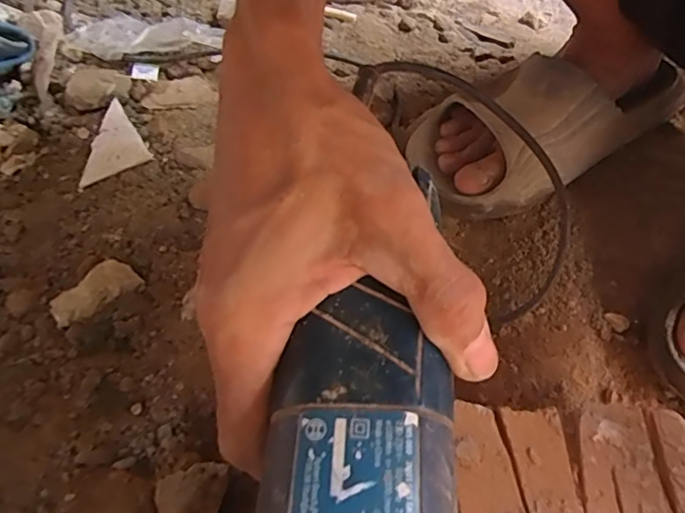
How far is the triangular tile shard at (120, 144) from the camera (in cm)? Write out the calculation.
Edges: (78, 186), (153, 155)
Physical size ≈ 6.7 cm
Size in pixels = √((153 − 78)² + (186 − 155)²) = 81 px
Focal length ≈ 540 px
Distance from the camera = focal length × physical size ÷ size in pixels = 540 × 6.7 ÷ 81 = 44.7 cm
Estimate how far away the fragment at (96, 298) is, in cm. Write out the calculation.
Edges: (52, 316), (132, 268)
Physical size ≈ 6.3 cm
Size in pixels = √((132 − 52)² + (316 − 268)²) = 93 px
Distance from the camera = focal length × physical size ÷ size in pixels = 540 × 6.3 ÷ 93 = 36.6 cm
